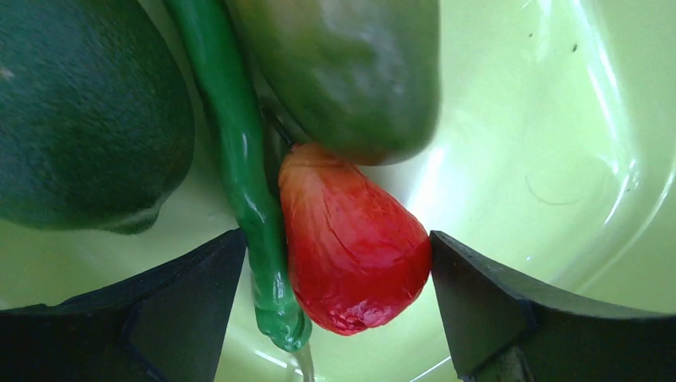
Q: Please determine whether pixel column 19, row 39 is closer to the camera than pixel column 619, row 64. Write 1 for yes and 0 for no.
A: 1
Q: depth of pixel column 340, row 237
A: Roughly 4.7 inches from the viewpoint.
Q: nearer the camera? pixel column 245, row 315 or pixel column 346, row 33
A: The closer one is pixel column 346, row 33.
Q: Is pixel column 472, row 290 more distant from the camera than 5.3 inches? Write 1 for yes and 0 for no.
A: 0
